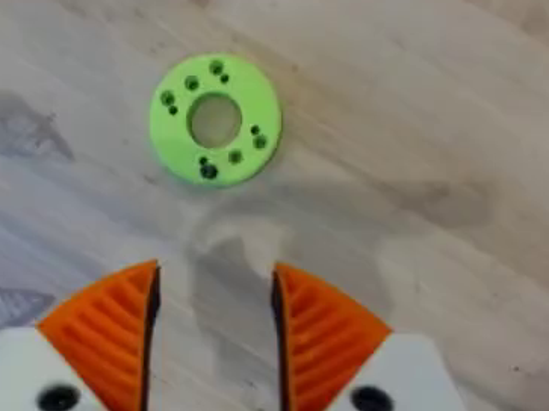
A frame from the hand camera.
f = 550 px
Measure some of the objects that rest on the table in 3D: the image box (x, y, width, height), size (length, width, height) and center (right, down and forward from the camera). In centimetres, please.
green ring: [150, 53, 133, 134]; [8.6, 8.6, 2.0]; [-4.1, -5.7, 38.4] cm

